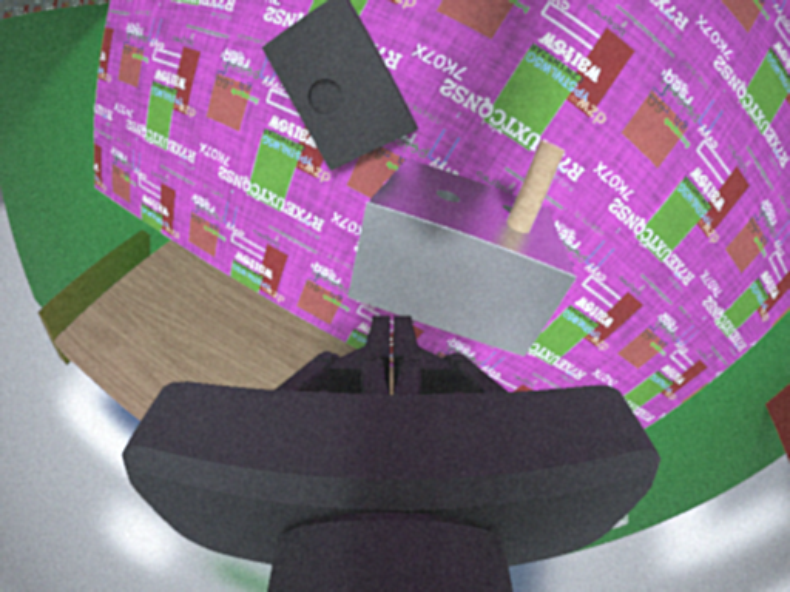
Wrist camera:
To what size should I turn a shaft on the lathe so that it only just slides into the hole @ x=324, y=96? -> 30 mm
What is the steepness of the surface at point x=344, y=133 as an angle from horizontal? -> 0 deg
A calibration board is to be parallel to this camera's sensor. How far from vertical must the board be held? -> 51 deg
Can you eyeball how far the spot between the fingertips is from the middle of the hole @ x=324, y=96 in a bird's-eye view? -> 127 mm
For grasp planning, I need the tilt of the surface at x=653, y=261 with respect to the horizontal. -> 0 deg
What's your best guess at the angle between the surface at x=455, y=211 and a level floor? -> 90 deg
